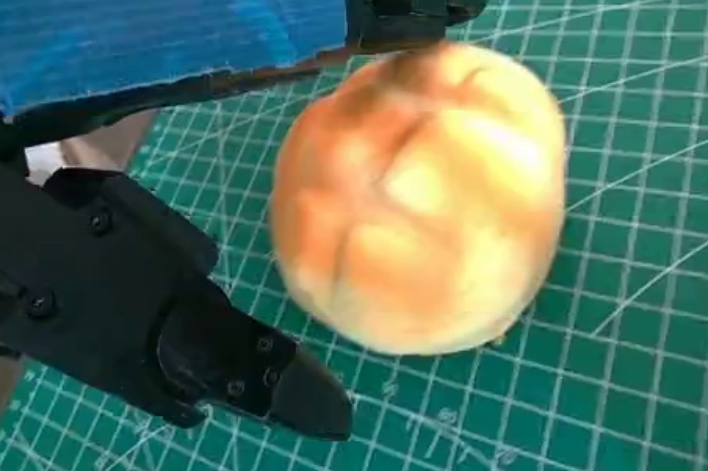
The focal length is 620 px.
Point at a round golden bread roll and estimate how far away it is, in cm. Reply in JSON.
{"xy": [420, 201], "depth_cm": 11.8}
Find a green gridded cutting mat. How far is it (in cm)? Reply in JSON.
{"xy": [652, 25], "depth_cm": 17.7}
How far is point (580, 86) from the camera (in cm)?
17.7
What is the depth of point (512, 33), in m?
0.196
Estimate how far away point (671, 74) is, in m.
0.167
